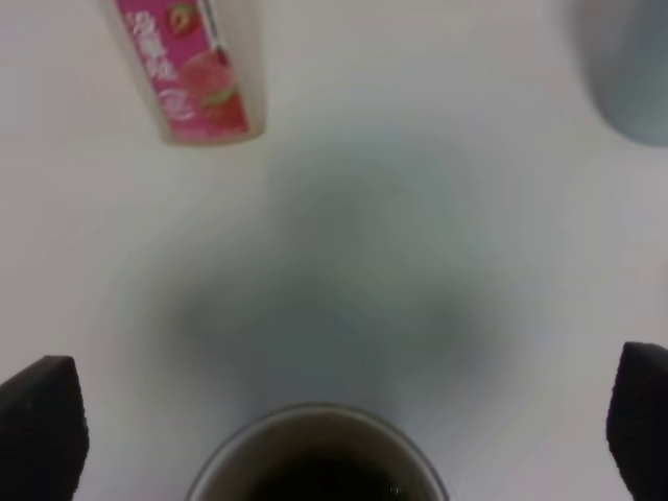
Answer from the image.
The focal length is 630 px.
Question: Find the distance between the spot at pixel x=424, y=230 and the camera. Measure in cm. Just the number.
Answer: 31.9

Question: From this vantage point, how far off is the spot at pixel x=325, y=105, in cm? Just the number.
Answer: 36.1

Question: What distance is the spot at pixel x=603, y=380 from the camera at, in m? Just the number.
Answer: 0.280

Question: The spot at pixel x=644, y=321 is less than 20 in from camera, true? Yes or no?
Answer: Yes

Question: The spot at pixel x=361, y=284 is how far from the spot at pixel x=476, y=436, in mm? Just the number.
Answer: 85

